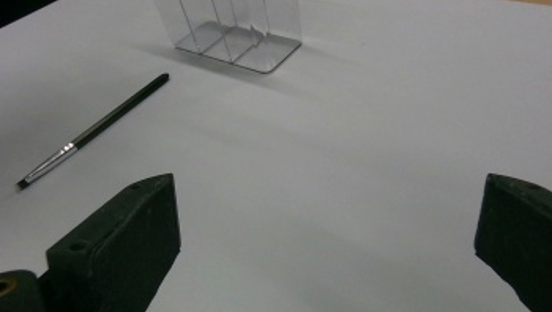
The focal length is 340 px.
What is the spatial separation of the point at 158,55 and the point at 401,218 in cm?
28.8

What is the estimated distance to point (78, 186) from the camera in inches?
9.85

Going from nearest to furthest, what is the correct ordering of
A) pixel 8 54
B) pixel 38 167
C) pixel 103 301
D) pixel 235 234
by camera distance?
pixel 103 301 < pixel 235 234 < pixel 38 167 < pixel 8 54

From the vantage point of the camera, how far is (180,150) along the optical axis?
0.258m

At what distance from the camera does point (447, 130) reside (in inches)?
8.94

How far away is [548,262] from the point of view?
7.0cm

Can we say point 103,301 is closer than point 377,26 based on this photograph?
Yes

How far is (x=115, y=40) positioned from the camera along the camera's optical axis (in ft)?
1.305

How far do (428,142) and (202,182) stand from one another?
0.502ft

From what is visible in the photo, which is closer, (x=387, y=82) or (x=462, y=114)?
(x=462, y=114)

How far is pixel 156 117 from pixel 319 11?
0.669 feet

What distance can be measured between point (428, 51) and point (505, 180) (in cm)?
23.9

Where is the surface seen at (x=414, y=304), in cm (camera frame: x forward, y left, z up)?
(15.7, -6.6, -7.1)

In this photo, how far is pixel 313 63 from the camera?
0.304 metres

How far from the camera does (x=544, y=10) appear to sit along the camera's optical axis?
11.93 inches

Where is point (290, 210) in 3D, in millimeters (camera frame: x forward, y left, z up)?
(205, -9, -33)

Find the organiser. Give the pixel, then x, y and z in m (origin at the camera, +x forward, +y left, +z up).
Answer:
(234, 26), at (0.284, 0.033, 0.105)

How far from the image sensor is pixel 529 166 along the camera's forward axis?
197 millimetres
